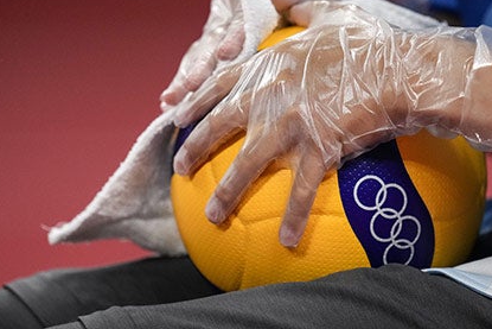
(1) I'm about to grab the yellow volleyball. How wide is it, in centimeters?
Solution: 20.2 centimeters
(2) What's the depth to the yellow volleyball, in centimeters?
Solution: 105.8 centimeters
